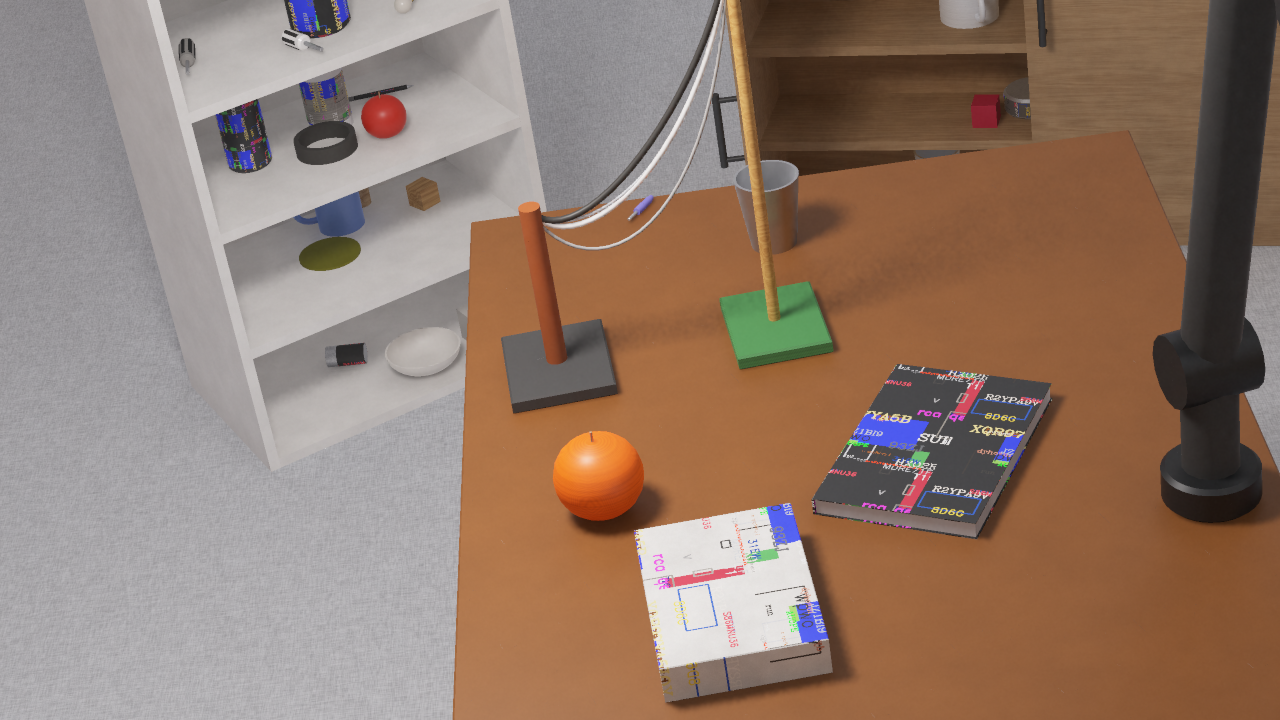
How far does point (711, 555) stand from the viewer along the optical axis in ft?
7.124

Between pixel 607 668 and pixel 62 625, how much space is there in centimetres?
162.4

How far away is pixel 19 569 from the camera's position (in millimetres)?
3671

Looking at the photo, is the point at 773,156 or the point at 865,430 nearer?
the point at 865,430

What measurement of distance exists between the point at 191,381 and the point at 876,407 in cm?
190.3

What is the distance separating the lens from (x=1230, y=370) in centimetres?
210.1

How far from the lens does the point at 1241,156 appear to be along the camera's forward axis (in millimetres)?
1948

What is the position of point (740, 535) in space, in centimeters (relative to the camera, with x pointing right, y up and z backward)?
(8.6, -15.1, -219.0)

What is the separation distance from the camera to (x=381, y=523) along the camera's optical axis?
143.42 inches

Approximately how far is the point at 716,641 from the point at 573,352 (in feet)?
1.703

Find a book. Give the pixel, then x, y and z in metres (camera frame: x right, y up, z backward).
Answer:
(934,451), at (0.264, -0.082, -2.286)

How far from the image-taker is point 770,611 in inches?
82.52

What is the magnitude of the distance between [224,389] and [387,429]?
25.4cm

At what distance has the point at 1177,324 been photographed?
7.996ft

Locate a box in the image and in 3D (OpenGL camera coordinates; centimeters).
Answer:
[731,603], at (7.6, -20.2, -211.2)

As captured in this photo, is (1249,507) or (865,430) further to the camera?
(865,430)

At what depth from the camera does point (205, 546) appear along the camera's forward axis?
3655 millimetres

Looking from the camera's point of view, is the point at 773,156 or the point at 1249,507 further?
the point at 773,156

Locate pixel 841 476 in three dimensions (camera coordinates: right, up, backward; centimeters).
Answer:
(18.0, -10.4, -227.4)
